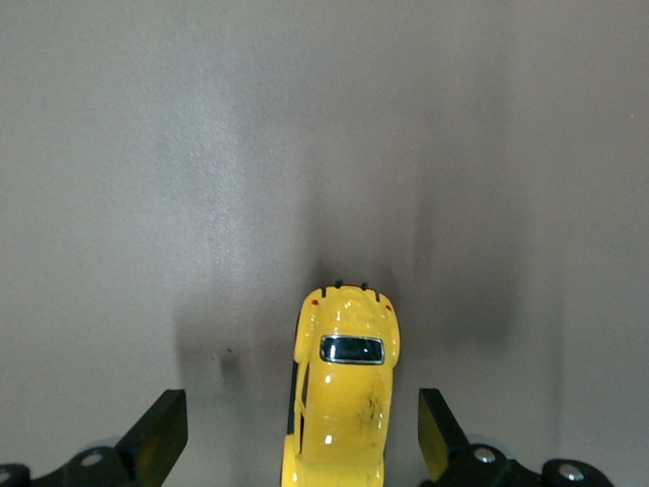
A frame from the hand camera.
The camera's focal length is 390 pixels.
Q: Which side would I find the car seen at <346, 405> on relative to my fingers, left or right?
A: Right
